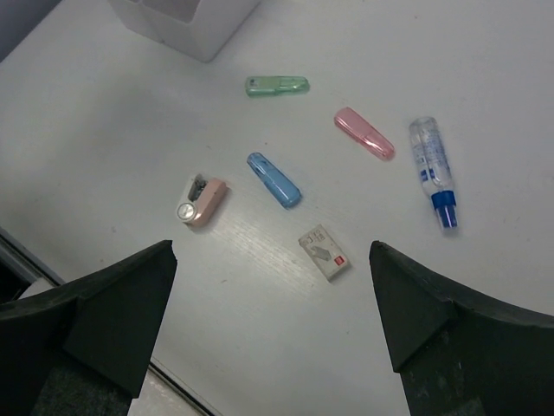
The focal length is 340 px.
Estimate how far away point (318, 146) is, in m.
0.425
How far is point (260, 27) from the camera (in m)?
0.509
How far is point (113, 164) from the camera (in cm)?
46.2
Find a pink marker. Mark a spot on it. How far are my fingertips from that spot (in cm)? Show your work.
Where the fingertips would meet: at (271, 249), depth: about 14.9 cm
Pink marker: at (349, 120), depth: about 41.9 cm
Ahead = object depth - fingertip depth = 41.9 - 14.9 = 27.0 cm
Right of the fingertips: about 8.6 cm
Down from the fingertips: about -12.3 cm
Total distance = sqrt(ahead^2 + right^2 + down^2) = sqrt(27.0^2 + 8.6^2 + (-12.3)^2) = 30.9 cm
